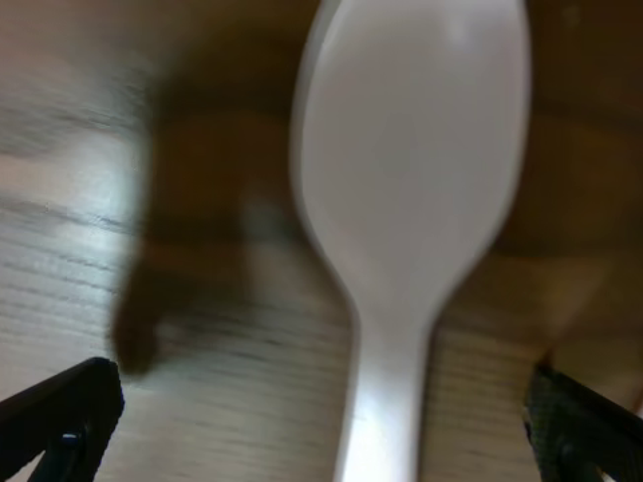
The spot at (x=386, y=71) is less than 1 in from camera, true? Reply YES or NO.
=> NO
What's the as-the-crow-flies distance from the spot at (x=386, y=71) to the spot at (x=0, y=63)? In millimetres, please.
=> About 61 mm
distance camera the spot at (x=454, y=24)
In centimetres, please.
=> About 6.2 cm
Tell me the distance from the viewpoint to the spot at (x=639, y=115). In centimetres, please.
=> About 6.8 cm
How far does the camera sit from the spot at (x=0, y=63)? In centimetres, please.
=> About 6.9 cm
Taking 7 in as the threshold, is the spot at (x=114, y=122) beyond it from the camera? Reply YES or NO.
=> NO
